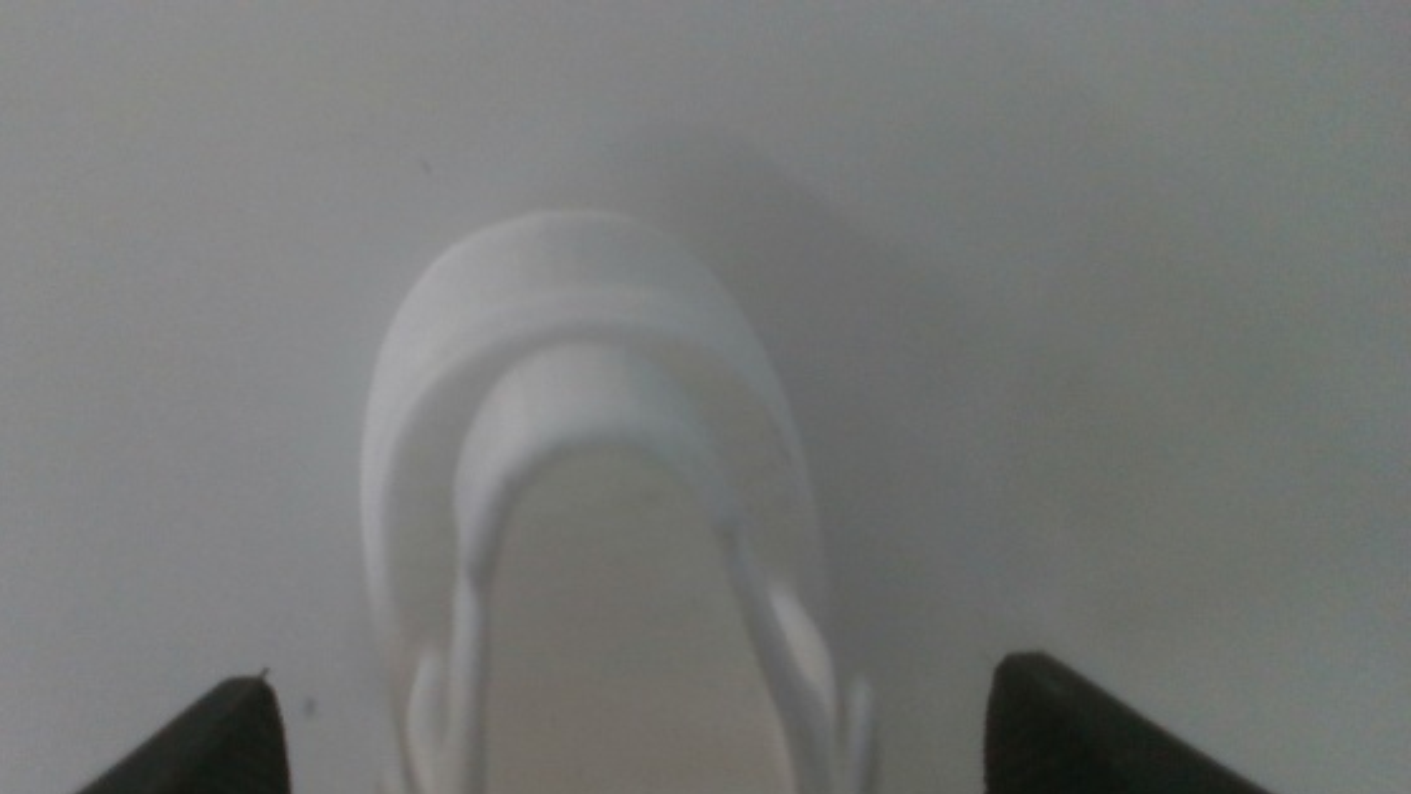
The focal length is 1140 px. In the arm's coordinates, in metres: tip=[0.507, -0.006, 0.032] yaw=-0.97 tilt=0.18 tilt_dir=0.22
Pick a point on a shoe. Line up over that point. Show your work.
Shoe: at (603, 557)
Where the gripper would land: (631, 656)
Gap right in the image ≈ -0.003 m
Gap up in the image ≈ 0.013 m
Image right, in the arm's axes = (cos(yaw), sin(yaw)) = (cos(-0.97), sin(-0.97)) = (0.565, -0.825)
Image up, in the arm's axes = (-sin(yaw), cos(yaw)) = (0.825, 0.565)
Move = gap right × image right + gap up × image up = -0.003 × (0.565, -0.825) + 0.013 × (0.825, 0.565) = (0.009, 0.010) m
Target = tip + move = (0.507, -0.006) + (0.009, 0.010) = (0.516, 0.004) m
Length of the move = √(0.009² + 0.010²) = 0.013 m
Lined up before the move (within 0.02 m)? 0.013 < 0.02, so yes
